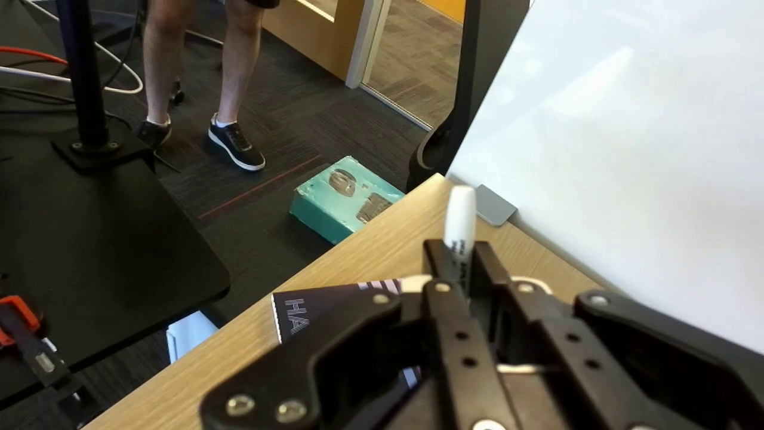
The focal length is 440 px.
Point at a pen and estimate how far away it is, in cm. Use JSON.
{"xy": [460, 212], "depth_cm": 16.3}
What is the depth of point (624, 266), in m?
0.514
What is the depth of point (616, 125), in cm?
46.0
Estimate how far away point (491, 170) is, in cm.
57.1
